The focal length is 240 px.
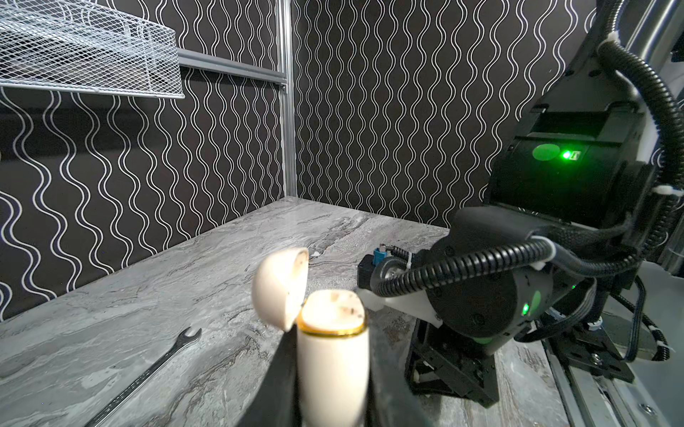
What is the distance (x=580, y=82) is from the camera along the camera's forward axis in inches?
7.26

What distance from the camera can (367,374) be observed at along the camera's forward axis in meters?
0.067

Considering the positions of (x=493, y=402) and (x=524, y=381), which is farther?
(x=524, y=381)

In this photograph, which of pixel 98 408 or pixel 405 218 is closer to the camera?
pixel 98 408

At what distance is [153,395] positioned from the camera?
26.4 cm

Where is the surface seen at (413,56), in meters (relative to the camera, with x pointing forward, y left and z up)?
(0.646, -0.210, 0.362)

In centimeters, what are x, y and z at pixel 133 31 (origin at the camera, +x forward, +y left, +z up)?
(40.0, 34.1, 26.4)

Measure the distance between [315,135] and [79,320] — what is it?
2.342 feet

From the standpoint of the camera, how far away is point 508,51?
0.548 meters

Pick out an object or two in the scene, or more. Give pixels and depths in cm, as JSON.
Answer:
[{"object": "slim steel wrench", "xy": [154, 369], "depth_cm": 29.1}, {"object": "cream charging case", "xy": [331, 355], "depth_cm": 6.2}]

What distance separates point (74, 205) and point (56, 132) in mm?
120

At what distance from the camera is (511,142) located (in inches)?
7.73

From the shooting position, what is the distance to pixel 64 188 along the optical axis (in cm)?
42.1

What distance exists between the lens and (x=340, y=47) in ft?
2.435

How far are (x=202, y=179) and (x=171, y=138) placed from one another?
0.119 m

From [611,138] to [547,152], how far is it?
3.1cm

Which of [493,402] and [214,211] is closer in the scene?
[493,402]

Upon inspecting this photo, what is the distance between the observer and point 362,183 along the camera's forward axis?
822 millimetres
